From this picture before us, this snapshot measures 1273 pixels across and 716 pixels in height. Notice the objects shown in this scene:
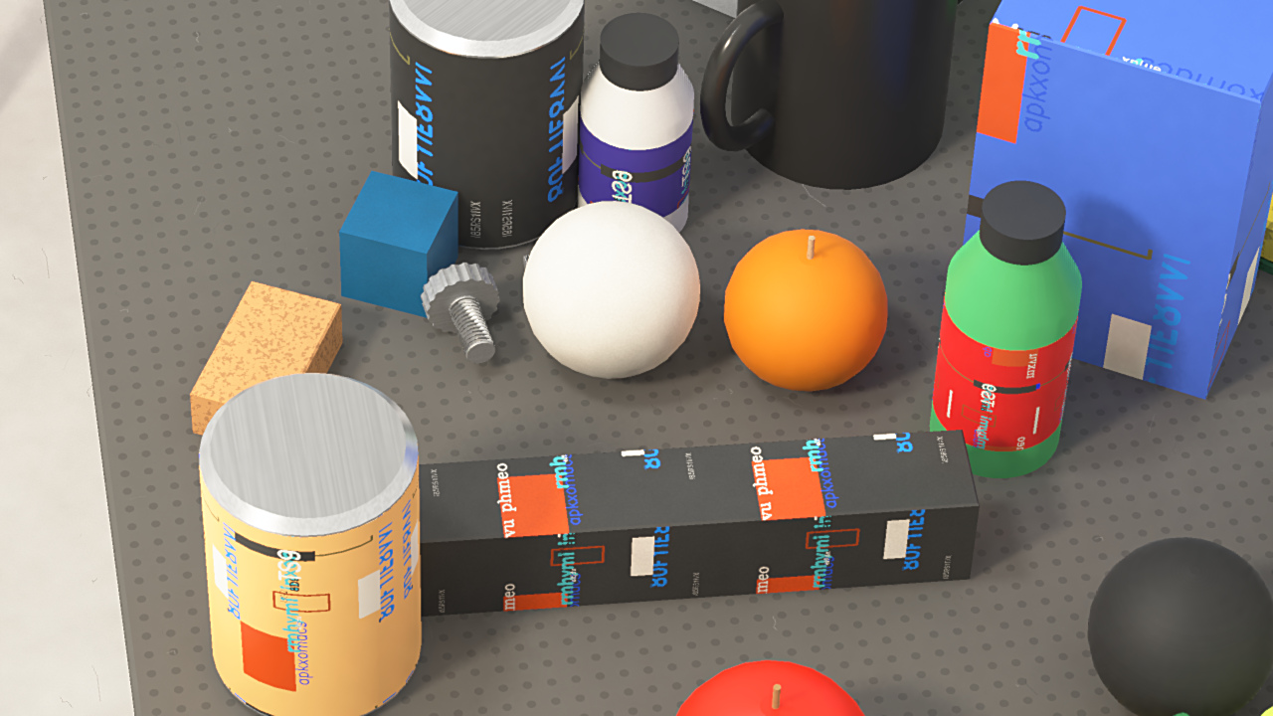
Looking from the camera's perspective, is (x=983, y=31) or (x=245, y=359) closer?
(x=245, y=359)

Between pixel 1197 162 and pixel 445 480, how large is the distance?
294 mm

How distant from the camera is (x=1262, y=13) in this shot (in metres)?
1.508

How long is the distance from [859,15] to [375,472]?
1.006 feet

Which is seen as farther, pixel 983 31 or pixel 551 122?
pixel 983 31

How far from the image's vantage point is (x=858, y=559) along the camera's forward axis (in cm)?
150.9

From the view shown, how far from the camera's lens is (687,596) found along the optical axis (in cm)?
151.3

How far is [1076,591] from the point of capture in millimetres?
1523

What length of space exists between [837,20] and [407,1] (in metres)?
0.165

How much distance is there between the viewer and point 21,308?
2677mm

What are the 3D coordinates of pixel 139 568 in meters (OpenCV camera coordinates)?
(-0.180, 0.076, 1.518)

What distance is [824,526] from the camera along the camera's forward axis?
149.3cm

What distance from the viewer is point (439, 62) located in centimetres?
156.1

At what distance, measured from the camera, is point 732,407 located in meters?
1.580

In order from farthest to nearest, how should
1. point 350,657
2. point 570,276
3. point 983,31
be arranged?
point 983,31
point 570,276
point 350,657

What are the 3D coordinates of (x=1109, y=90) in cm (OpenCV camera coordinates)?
(17.0, -9.6, 150.0)

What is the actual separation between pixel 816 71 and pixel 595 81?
89 mm
